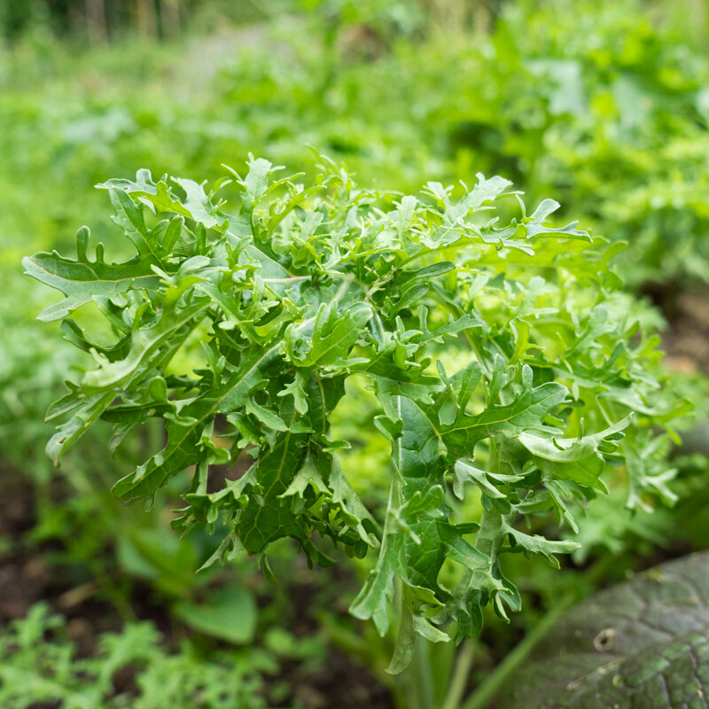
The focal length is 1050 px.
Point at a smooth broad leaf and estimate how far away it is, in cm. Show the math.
Location: (222, 615)
Edges: (173, 611), (255, 618)
Size in the image = √((255 - 173)² + (618 - 611)²) = 82 px
Real size ≈ 6.7 cm
Distance from the camera = focal length × real size / size in the image = 1050 × 6.7 / 82 = 85.8 cm
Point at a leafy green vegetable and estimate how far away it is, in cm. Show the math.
Location: (387, 333)
Edges: (28, 271), (662, 453)
Size in the image = √((662 - 28)² + (453 - 271)²) = 660 px
Real size ≈ 29.6 cm
Distance from the camera = focal length × real size / size in the image = 1050 × 29.6 / 660 = 47.1 cm
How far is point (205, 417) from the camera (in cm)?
45.8
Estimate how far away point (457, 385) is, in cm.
47.0
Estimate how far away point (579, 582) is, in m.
0.758
